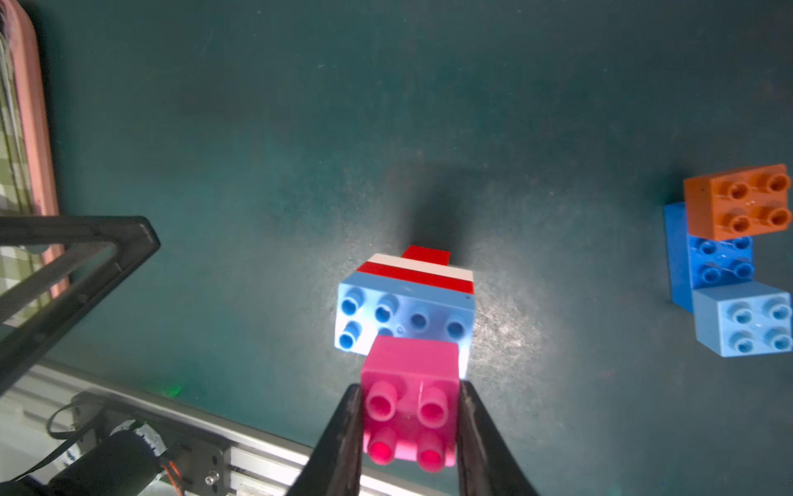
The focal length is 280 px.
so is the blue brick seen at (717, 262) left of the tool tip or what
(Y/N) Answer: N
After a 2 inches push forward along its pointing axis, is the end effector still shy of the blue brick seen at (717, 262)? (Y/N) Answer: Y
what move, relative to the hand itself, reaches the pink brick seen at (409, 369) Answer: Right 0.1 inches / up 0.7 inches / back 0.1 inches
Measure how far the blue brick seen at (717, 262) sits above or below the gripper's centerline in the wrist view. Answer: Up 0.2 inches
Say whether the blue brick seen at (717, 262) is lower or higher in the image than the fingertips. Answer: Higher
